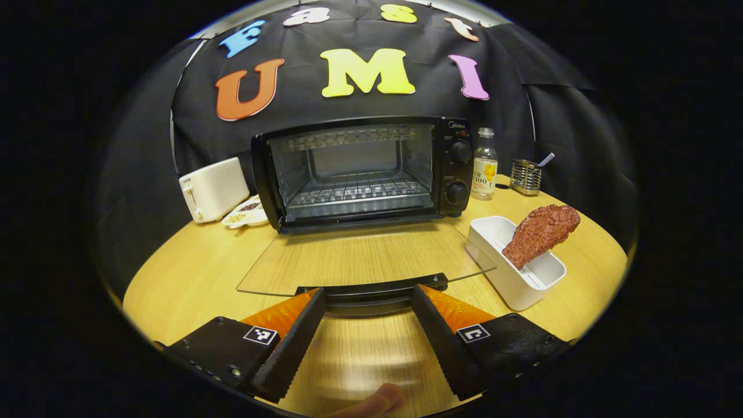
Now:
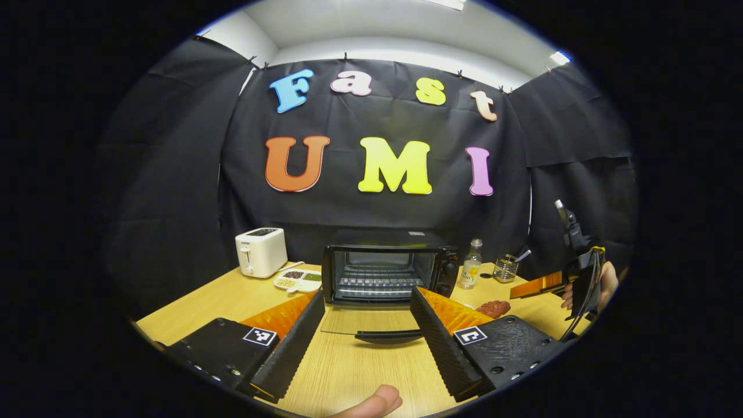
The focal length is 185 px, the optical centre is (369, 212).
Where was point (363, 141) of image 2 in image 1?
[324, 54]
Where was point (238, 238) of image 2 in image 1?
[181, 179]
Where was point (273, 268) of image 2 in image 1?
[226, 206]
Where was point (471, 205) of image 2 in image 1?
[466, 108]
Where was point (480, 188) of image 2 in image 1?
[474, 91]
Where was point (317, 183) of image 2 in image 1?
[273, 100]
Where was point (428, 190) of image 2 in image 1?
[411, 90]
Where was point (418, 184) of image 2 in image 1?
[397, 84]
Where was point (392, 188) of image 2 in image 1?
[365, 89]
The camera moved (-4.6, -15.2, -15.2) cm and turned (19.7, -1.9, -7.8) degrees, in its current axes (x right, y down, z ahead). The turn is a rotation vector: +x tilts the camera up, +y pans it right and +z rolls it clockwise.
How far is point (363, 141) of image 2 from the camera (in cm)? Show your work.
Same point in image 1: (324, 54)
Lens distortion: too large to triangulate
Depth ≈ 78.4 cm
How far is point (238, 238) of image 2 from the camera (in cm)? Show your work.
Same point in image 1: (181, 179)
Lens distortion: too large to triangulate
Depth ≈ 47.0 cm
